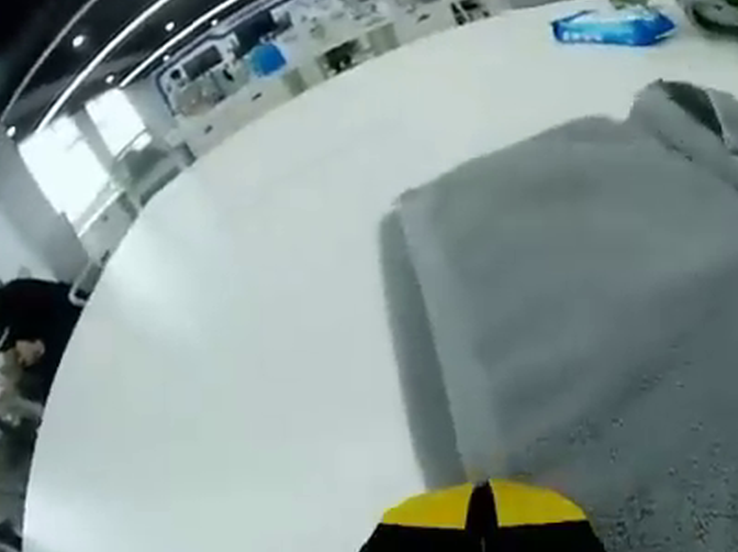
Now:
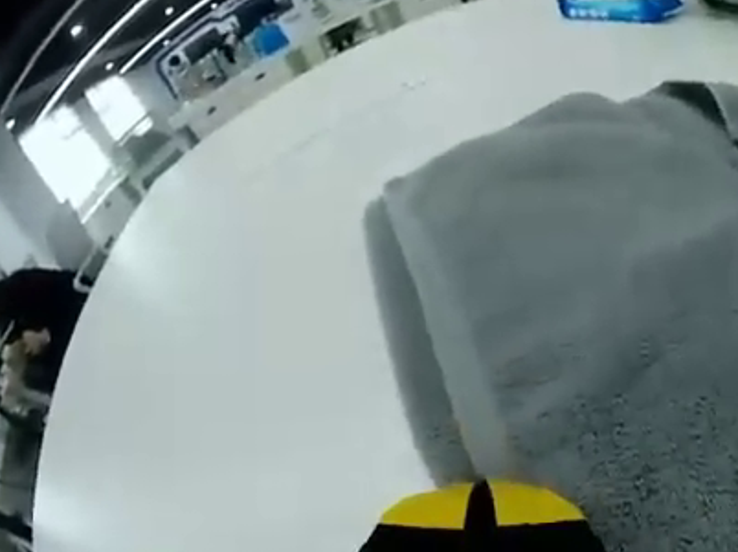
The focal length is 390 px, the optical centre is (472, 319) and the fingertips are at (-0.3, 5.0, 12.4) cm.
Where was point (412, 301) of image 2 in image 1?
[420, 312]
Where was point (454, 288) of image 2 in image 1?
[464, 302]
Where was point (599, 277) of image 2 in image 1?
[608, 299]
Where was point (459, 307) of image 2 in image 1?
[469, 320]
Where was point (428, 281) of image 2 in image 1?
[438, 293]
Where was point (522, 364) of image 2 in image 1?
[528, 379]
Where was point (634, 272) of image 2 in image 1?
[644, 295]
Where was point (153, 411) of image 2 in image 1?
[151, 426]
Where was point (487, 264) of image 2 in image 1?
[498, 281]
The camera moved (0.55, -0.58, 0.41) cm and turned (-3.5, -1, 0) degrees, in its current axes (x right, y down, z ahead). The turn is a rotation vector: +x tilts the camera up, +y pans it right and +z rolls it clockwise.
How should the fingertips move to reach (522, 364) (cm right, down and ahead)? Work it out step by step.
Match in image 1: (528, 379)
Lens distortion: small
Without the rotation = (528, 379) rotated by (3.5, 1, 0) degrees = (535, 355)
Parallax in x = 535 − 522 = 13 px
Pixels from centre = 535 − 472 = 63 px
Depth = (focal length × move right − pixels from centre × move ahead) ÷ parallax = (390 × 0.55 − 63 × 0.41) ÷ 13 = (214.5 − 25.83) ÷ 13 = 188.67 ÷ 13 = 14.5 cm
Right of the camera = (x − centre x) × depth ÷ focal length = (522 − 472) × 14.5 ÷ 390 = 1.9 cm
Down from the camera = (y − centre y) × depth ÷ focal length = (364 − 319) × 14.5 ÷ 390 = 1.7 cm
Offset = (right, down, depth) − fingertips = (1.9, 1.7, 14.5) − (-0.3, 5.0, 12.4) = (2.2, -3.3, 2.1) cm
Between the fingers? no
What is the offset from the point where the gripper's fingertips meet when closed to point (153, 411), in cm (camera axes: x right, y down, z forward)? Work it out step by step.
Match in image 1: (151, 426)
Lens distortion: too large to triangulate
Estimated depth ≈ 21.0 cm
Right of the camera ≈ -23.6 cm
Down from the camera ≈ 6.9 cm
Offset = (right, down, depth) − fingertips = (-23.6, 6.9, 21.0) − (-0.3, 5.0, 12.4) = (-23.3, 1.9, 8.6) cm
Between the fingers? no
